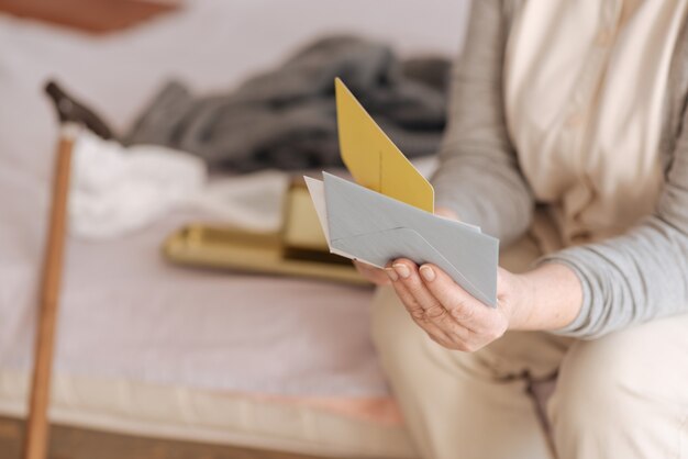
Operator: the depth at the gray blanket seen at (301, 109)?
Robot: about 243.2 centimeters
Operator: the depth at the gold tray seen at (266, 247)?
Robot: about 217.8 centimeters
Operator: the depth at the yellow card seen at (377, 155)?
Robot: about 141.2 centimeters
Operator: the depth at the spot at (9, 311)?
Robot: about 206.0 centimeters
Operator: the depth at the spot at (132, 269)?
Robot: about 214.6 centimeters
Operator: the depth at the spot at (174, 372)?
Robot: about 196.6 centimeters
